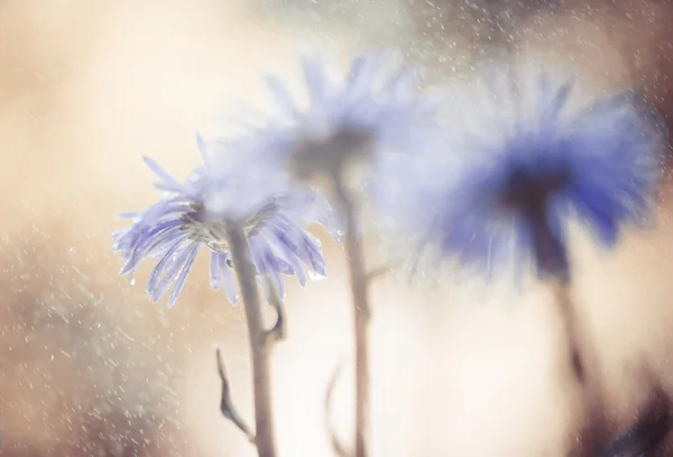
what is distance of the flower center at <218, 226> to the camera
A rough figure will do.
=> approximately 135mm
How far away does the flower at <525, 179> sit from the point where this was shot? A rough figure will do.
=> approximately 139mm
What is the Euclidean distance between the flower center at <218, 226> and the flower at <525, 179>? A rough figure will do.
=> approximately 44mm
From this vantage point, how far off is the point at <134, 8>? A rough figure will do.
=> approximately 152mm
